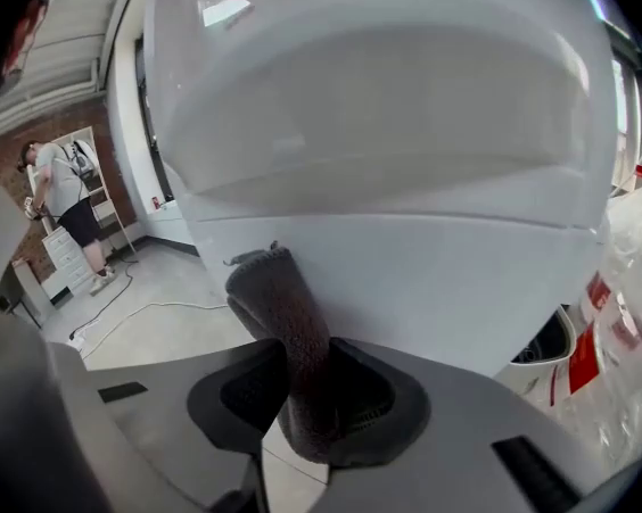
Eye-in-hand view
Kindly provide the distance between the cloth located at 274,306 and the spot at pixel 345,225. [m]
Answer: 0.071 metres
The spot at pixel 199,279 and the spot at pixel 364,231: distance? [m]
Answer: 1.091 metres
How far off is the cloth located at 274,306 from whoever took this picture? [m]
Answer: 0.092 metres
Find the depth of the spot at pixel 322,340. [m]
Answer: 0.094 metres
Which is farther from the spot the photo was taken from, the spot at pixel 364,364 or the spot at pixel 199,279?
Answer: the spot at pixel 199,279
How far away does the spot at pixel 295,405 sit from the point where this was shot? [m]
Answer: 0.086 metres
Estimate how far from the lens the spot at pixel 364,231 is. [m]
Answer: 0.114 metres
